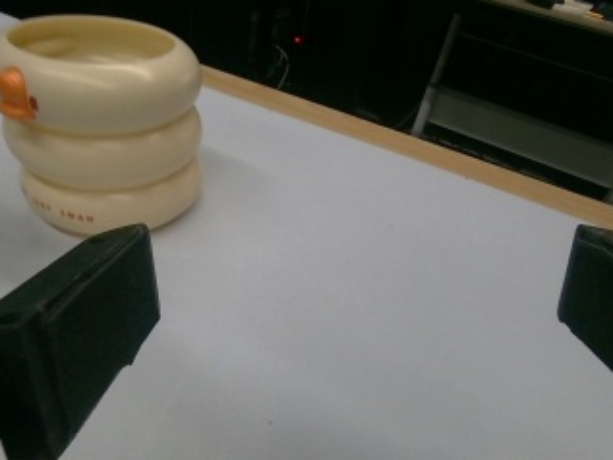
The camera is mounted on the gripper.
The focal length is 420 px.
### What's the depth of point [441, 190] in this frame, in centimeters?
34.4

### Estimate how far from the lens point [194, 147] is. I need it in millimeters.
245

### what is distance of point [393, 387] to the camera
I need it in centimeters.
19.7

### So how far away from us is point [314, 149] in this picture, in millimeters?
367

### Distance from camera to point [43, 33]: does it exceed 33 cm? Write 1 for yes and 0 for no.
0

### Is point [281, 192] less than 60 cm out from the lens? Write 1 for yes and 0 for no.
1

